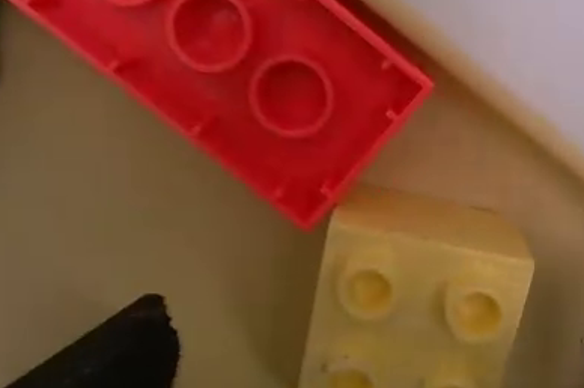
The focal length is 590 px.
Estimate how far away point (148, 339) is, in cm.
7.7
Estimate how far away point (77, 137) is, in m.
0.11
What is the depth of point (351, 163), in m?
0.10
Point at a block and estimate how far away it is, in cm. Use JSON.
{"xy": [423, 277], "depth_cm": 9.1}
